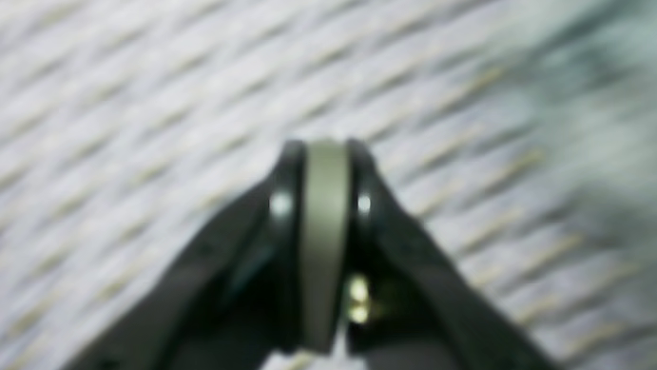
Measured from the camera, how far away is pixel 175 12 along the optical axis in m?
0.21

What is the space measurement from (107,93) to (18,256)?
0.07 metres

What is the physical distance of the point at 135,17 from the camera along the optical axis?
8.26 inches

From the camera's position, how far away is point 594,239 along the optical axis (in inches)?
8.31

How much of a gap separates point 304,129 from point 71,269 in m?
0.11

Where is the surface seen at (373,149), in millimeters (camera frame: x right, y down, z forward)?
(18, -14, 215)

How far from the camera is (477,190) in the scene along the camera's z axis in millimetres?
214

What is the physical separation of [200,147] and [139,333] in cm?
15.2

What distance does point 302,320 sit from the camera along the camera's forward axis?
10.3 centimetres

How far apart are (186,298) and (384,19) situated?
0.571 ft

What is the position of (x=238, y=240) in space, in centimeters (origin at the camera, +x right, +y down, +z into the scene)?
(-1.6, 1.0, 8.8)

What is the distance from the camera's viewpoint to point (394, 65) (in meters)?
0.22

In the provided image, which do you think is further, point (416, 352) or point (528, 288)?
point (528, 288)

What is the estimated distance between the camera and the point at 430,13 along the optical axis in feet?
0.72

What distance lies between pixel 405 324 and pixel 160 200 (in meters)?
0.15

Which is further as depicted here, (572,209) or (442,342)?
(572,209)

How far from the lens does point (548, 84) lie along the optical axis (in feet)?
0.71

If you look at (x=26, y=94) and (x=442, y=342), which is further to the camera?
(x=26, y=94)

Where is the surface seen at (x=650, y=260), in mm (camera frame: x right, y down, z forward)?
(127, 30, 205)

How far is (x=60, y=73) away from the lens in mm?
207

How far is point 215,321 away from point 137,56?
0.16 m
